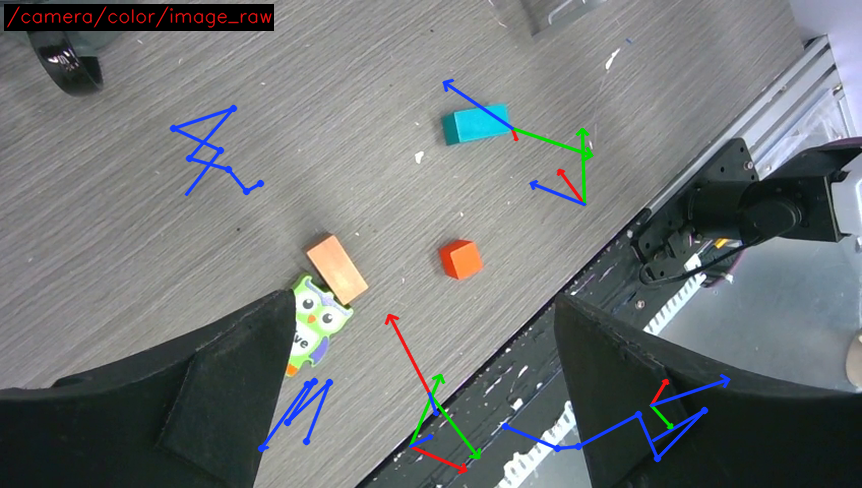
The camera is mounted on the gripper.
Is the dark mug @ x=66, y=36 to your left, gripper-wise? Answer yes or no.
Yes.
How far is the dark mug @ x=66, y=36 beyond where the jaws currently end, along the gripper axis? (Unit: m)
About 0.134 m.
